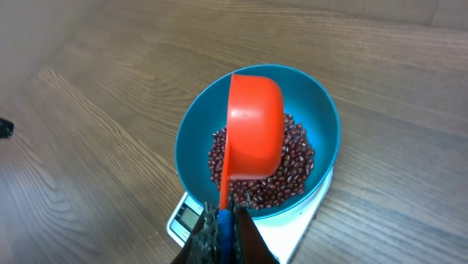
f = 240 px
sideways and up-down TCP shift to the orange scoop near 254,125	Right 1.0 cm, up 2.7 cm.
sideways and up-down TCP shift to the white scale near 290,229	Right 6.3 cm, down 13.1 cm.
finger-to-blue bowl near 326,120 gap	17.5 cm.
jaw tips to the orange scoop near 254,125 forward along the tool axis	3.0 cm.
